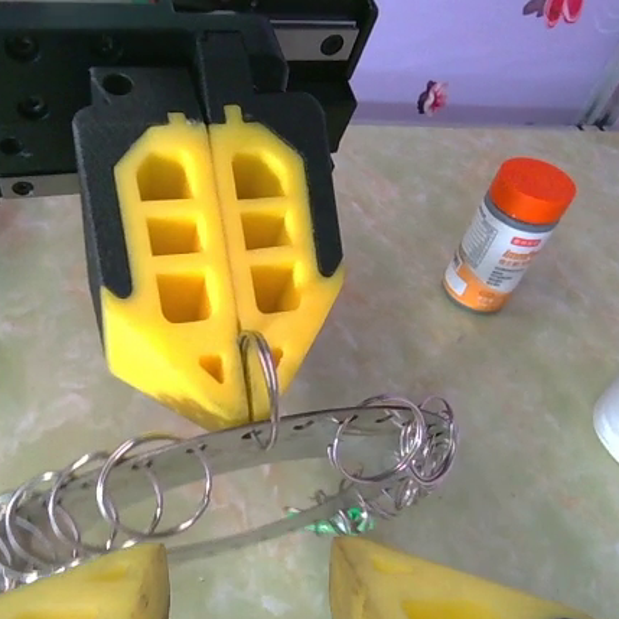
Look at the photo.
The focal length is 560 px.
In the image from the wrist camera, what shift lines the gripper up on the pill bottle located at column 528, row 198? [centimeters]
18.6 cm to the right, 0.8 cm up.
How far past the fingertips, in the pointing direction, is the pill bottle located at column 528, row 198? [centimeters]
30.0 cm.
